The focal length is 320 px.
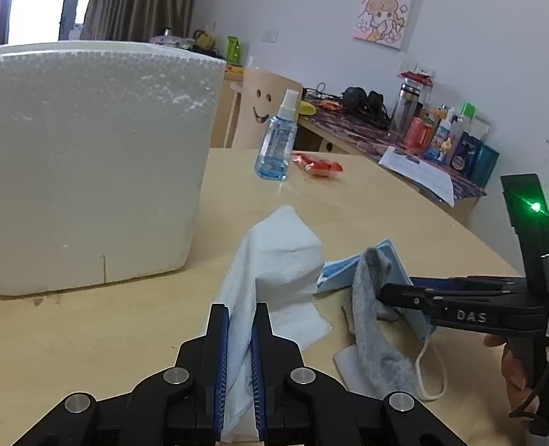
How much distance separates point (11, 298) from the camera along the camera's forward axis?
0.165m

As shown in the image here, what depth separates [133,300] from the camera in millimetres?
208

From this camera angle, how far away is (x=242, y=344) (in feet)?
0.336

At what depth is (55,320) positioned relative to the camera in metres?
0.169

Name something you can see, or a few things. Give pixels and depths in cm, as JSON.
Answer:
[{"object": "foam box", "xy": [74, 164], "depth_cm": 15.1}, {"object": "table", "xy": [27, 362], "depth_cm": 13.6}, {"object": "white tissue", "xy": [276, 263], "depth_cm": 12.7}, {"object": "grey sock", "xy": [374, 337], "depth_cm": 21.8}]

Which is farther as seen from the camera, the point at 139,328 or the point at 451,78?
the point at 451,78

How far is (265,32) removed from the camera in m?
1.954

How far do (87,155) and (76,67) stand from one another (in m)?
0.050

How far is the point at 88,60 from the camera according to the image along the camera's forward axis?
0.125m

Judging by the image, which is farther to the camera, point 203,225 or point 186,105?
point 203,225

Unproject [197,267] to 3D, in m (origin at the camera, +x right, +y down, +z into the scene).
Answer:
(-0.063, 0.037, 0.260)

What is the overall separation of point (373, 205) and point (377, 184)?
113mm

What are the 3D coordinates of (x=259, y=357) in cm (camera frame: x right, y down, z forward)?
(-0.4, 4.0, 8.9)

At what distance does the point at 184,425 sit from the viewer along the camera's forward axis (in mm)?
62

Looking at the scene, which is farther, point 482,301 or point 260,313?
point 482,301

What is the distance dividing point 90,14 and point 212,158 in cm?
326.2

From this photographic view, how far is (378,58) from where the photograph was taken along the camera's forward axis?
1309 mm

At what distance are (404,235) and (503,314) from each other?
0.941 feet
